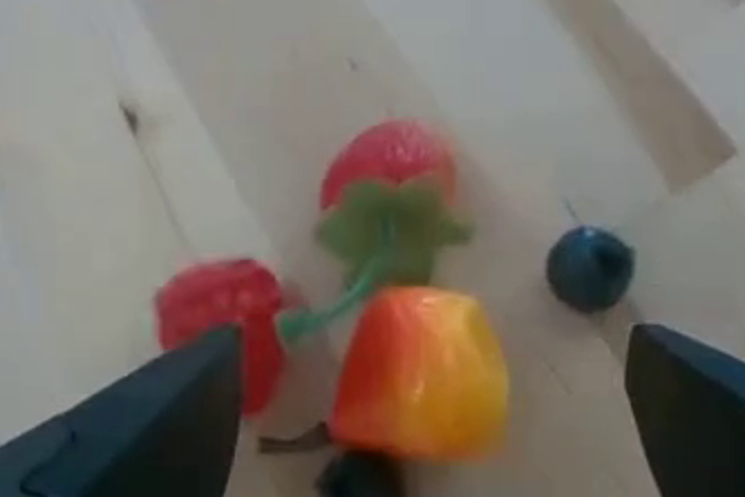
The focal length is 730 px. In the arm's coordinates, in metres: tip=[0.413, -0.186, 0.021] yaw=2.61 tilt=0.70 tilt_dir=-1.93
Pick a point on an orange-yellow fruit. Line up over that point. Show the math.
Orange-yellow fruit: pixel (423, 370)
Spot straight below the gripper: (449, 357)
Gap right in the image ≈ -0.004 m
Gap up in the image ≈ -0.003 m
Image right, in the arm's axes = (cos(yaw), sin(yaw)) = (cos(2.61), sin(2.61)) = (-0.862, 0.507)
Image up, in the arm's axes = (-sin(yaw), cos(yaw)) = (-0.507, -0.862)
Move = gap right · image right + gap up · image up = -0.004 · (-0.862, 0.507) + (-0.003) · (-0.507, -0.862) = (0.005, 0.001) m
New position = tip + move = (0.413, -0.186) + (0.005, 0.001) = (0.418, -0.185) m
Length of the move = √(0.005² + 0.001²) = 0.005 m
Lined up to begin with (within 0.02 m)? 0.005 < 0.02, so yes
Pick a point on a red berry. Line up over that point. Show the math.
Red berry: pixel (222, 305)
Spot straight below the gripper: (449, 357)
Gap right in the image ≈ -0.038 m
Gap up in the image ≈ 0.010 m
Image right, in the arm's axes = (cos(yaw), sin(yaw)) = (cos(2.61), sin(2.61)) = (-0.862, 0.507)
Image up, in the arm's axes = (-sin(yaw), cos(yaw)) = (-0.507, -0.862)
Move = gap right · image right + gap up · image up = -0.038 · (-0.862, 0.507) + 0.010 · (-0.507, -0.862) = (0.028, -0.028) m
New position = tip + move = (0.413, -0.186) + (0.028, -0.028) = (0.441, -0.214) m
Length of the move = √(0.028² + (-0.028)²) = 0.040 m
Lined up to begin with (within 0.02 m)? 0.040 ≥ 0.02, so no
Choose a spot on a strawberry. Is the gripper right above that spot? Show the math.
Strawberry: pixel (390, 169)
Spot straight below the gripper: (449, 357)
Gap right in the image ≈ -0.009 m
Gap up in the image ≈ 0.034 m
Image right, in the arm's axes = (cos(yaw), sin(yaw)) = (cos(2.61), sin(2.61)) = (-0.862, 0.507)
Image up, in the arm's axes = (-sin(yaw), cos(yaw)) = (-0.507, -0.862)
Move = gap right · image right + gap up · image up = -0.009 · (-0.862, 0.507) + 0.034 · (-0.507, -0.862) = (-0.009, -0.034) m
New position = tip + move = (0.413, -0.186) + (-0.009, -0.034) = (0.404, -0.220) m
Length of the move = √((-0.009)² + (-0.034)²) = 0.035 m
Lined up (within 0.02 m)? 0.035 ≥ 0.02, so no
